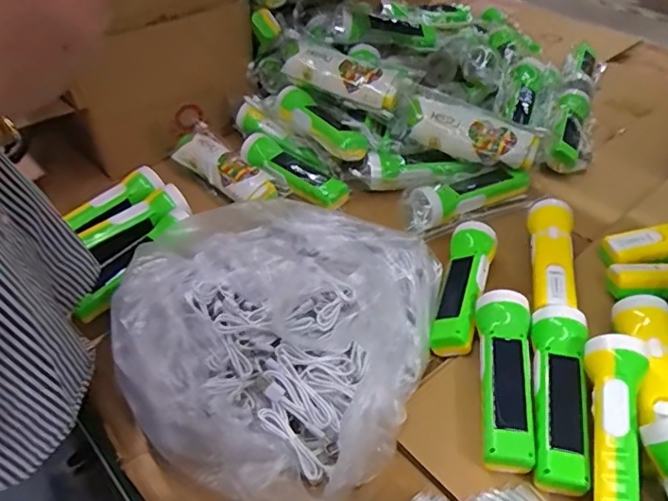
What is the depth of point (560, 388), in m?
0.47
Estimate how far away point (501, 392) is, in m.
0.46
